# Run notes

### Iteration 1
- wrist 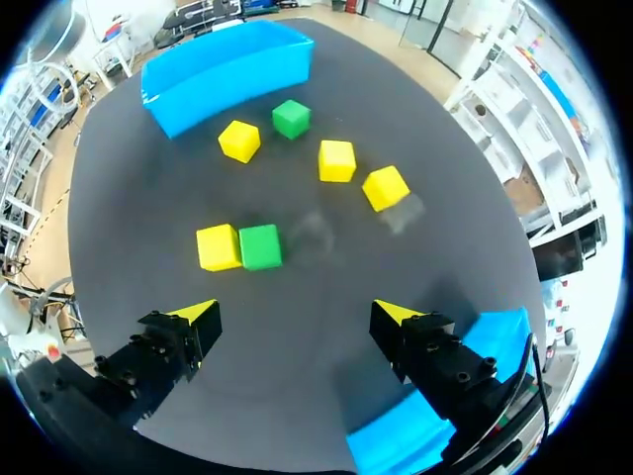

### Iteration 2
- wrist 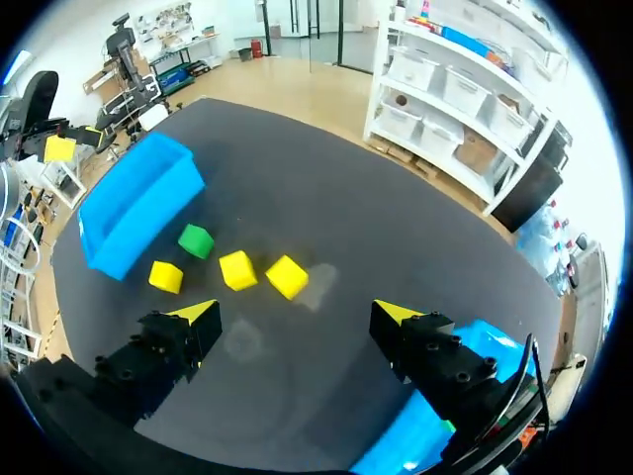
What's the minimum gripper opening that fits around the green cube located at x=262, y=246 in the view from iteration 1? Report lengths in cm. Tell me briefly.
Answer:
3.0 cm
